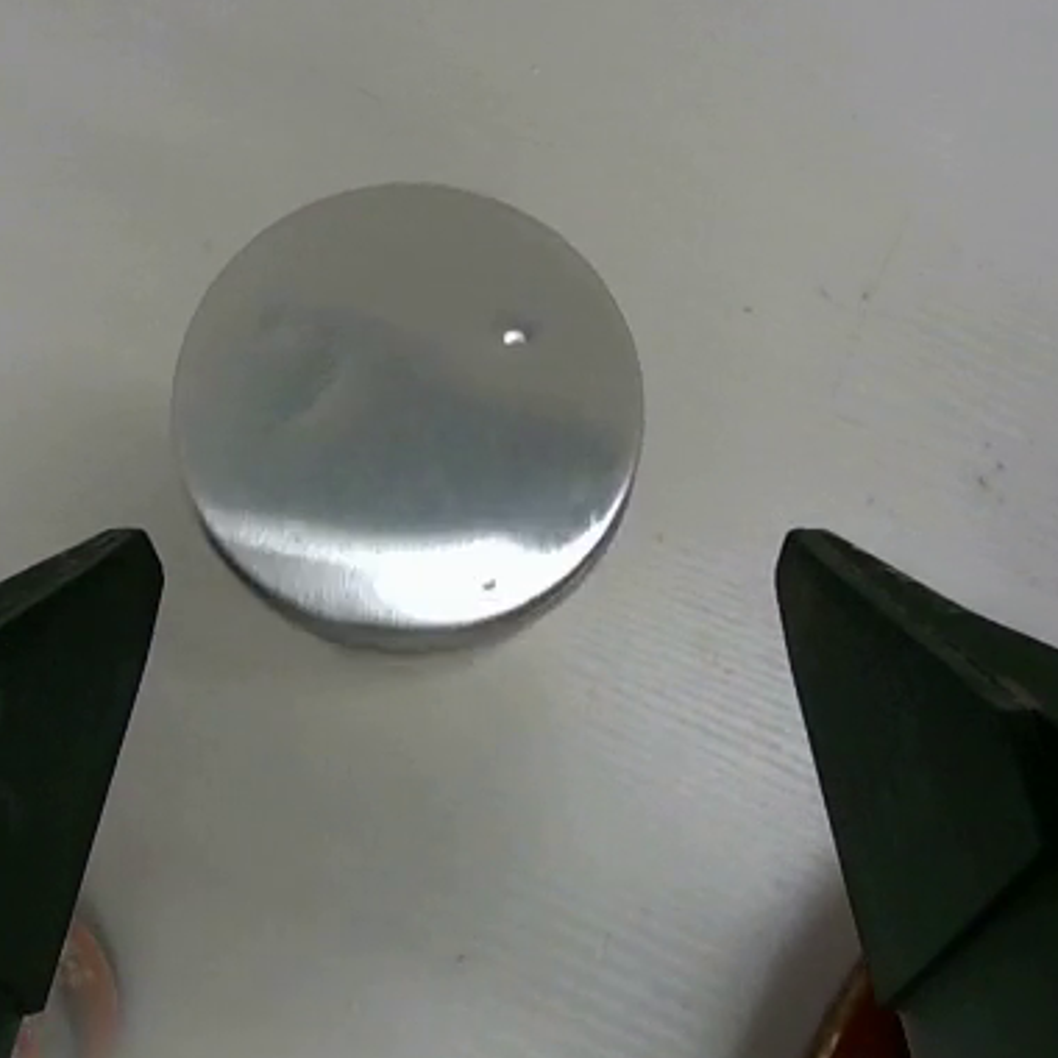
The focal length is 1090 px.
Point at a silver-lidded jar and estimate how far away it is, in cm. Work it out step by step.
Location: (407, 416)
Endpoints: (179, 465), (638, 363)
Size in pixels = √((638 - 179)² + (465 - 363)²) = 470 px
Physical size ≈ 5.7 cm
Depth = focal length × physical size / size in pixels = 1090 × 5.7 / 470 = 13.2 cm
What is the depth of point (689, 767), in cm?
26.5
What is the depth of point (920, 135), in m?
0.310
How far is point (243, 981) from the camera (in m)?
0.248
